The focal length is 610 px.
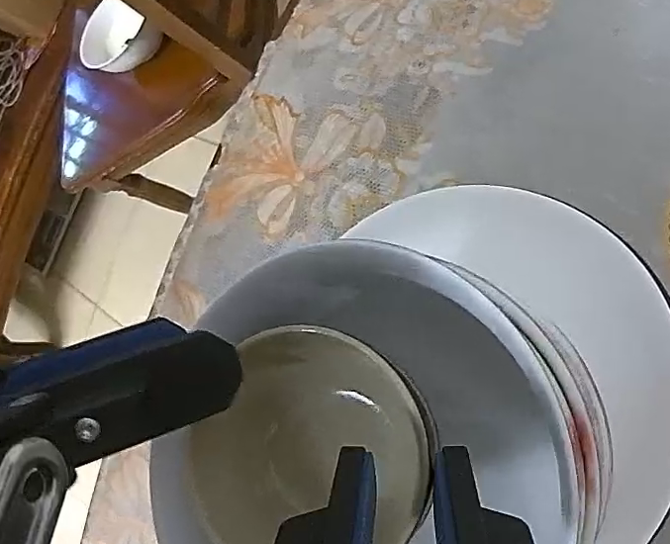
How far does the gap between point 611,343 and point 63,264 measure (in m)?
1.69

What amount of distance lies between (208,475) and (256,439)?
15 mm

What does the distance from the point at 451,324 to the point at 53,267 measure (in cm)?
174.5

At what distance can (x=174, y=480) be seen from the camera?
172 mm

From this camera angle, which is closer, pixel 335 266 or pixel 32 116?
pixel 335 266

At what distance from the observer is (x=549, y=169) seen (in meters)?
0.27

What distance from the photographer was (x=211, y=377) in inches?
5.11

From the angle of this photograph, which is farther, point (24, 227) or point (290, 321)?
point (24, 227)

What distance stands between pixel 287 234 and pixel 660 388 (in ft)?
0.69

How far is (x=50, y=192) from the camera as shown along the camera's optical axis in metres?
1.38

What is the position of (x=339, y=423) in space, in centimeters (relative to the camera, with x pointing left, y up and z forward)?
(-0.1, -3.3, 13.1)

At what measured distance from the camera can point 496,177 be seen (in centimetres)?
28.0

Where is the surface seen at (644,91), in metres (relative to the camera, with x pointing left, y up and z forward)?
(-0.142, 0.087, 0.250)

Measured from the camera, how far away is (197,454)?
0.14 meters

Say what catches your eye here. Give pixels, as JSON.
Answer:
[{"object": "large white bowl", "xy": [502, 358]}]

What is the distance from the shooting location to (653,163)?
243 millimetres

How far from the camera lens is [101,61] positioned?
885 millimetres
